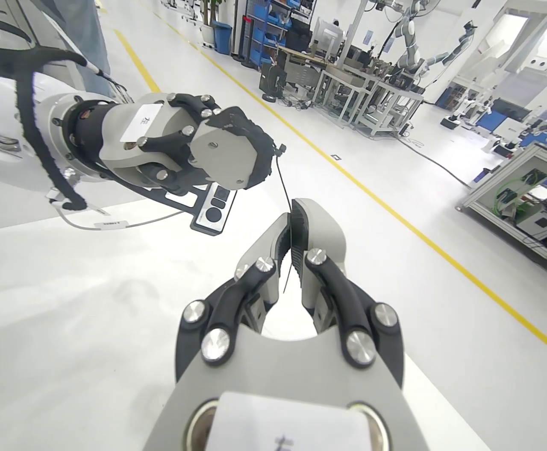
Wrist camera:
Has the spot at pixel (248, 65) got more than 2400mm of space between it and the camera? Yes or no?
Yes
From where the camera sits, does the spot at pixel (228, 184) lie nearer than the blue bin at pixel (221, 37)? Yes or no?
Yes
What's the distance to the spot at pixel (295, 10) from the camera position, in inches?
153.4
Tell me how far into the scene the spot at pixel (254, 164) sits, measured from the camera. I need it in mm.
139
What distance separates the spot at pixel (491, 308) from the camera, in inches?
59.3
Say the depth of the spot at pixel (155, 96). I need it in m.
0.156
